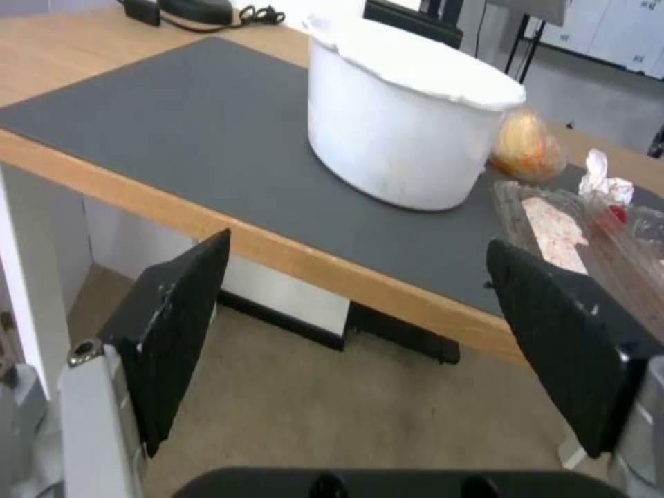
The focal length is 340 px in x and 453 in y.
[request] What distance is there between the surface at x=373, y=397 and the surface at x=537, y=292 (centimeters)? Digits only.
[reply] 107.3
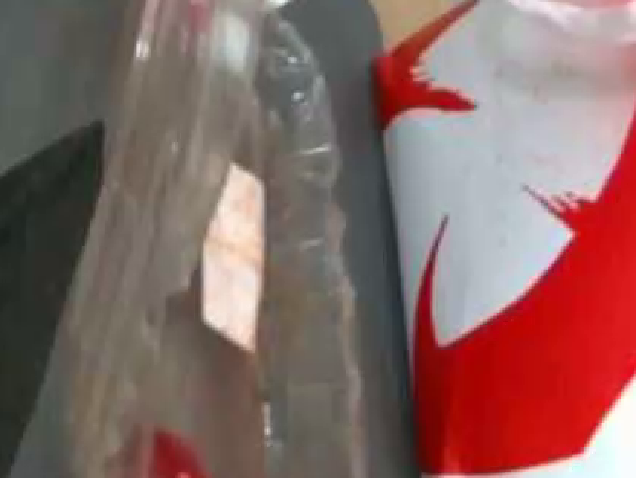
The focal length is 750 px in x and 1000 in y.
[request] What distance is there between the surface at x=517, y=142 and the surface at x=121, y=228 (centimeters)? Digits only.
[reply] 20.5
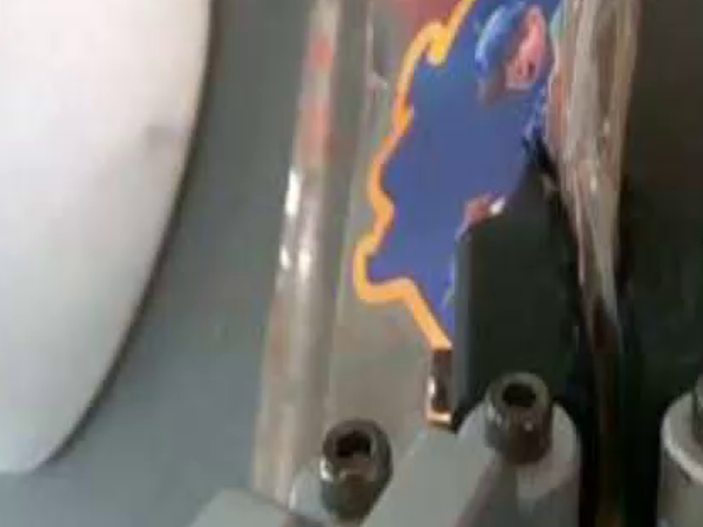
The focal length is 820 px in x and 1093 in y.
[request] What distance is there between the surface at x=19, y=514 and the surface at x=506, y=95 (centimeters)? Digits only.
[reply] 24.4
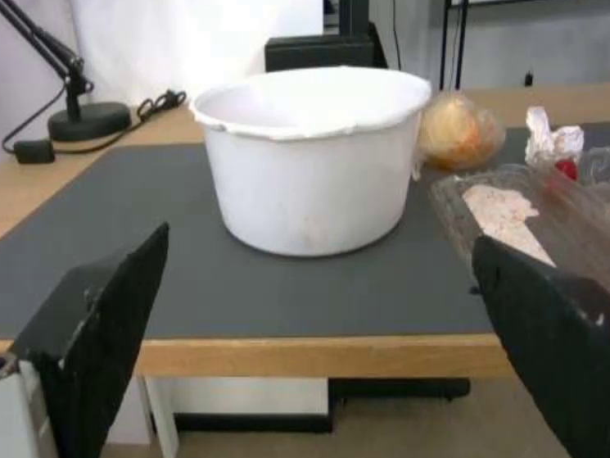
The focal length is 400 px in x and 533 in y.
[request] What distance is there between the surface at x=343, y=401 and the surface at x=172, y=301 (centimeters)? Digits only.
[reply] 109.1
